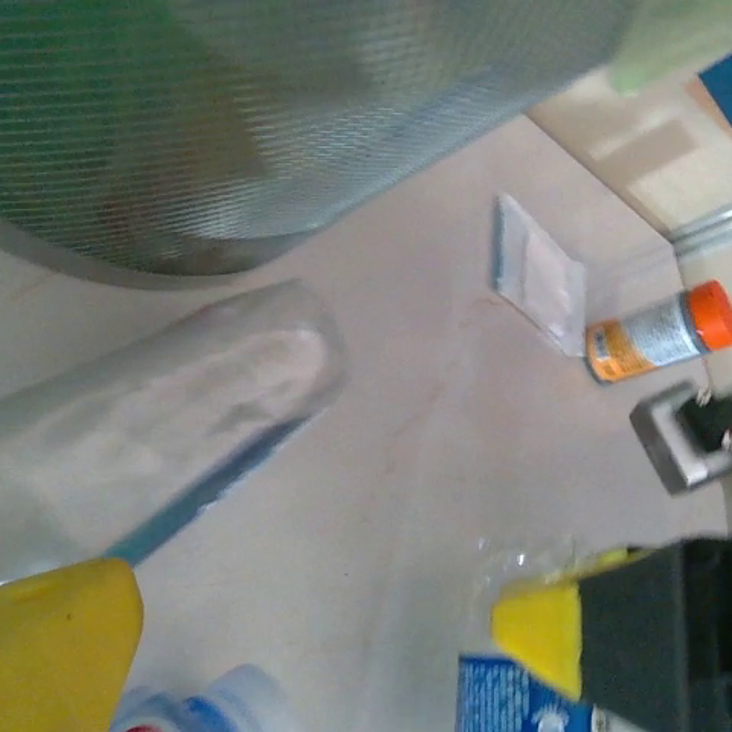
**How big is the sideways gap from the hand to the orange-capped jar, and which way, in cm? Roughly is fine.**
right 19 cm

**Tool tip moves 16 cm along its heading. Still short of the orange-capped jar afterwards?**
yes

